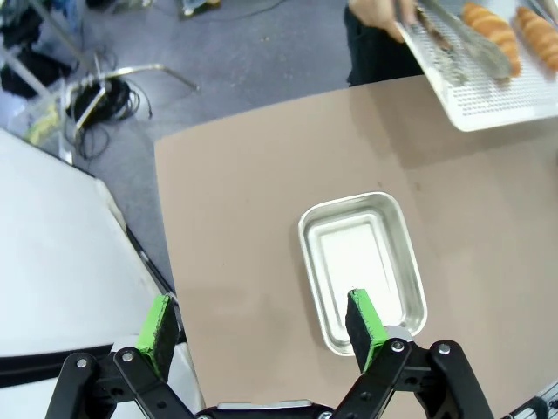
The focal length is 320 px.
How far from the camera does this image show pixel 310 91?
157.2 cm

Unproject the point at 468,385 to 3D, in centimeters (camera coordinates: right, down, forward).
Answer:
(5.9, 5.1, 7.2)

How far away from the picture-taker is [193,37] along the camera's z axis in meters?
1.763

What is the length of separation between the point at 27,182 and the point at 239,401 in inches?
44.83

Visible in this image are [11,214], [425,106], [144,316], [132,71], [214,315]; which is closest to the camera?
[214,315]

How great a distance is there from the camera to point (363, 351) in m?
0.111

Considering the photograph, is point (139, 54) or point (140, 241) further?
point (139, 54)

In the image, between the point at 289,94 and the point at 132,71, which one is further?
the point at 132,71

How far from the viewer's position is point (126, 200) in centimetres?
159.9

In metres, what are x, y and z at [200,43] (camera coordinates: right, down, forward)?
(-0.446, -1.081, 1.745)

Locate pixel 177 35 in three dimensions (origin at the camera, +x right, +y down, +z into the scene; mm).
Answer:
(-625, -1189, 1786)

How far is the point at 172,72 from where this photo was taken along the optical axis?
1.605m

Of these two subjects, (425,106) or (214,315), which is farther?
(425,106)

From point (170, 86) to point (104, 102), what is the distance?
0.484 metres

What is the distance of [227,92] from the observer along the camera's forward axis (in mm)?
1639

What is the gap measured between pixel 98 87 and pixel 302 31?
132.4cm

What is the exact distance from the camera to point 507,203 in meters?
0.405

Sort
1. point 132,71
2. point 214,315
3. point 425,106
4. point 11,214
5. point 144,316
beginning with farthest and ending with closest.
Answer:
point 132,71
point 144,316
point 11,214
point 425,106
point 214,315

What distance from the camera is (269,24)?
1712 mm

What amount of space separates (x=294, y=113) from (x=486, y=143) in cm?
32.6

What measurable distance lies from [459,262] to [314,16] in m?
1.841

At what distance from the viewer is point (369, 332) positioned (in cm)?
10.7

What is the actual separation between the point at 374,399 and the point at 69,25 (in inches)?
83.55
